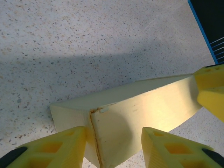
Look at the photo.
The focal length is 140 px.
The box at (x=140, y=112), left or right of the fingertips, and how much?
21 millimetres right
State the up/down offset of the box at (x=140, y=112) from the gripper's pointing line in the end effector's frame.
4 millimetres up
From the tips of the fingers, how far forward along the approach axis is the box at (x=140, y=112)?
about 18 millimetres
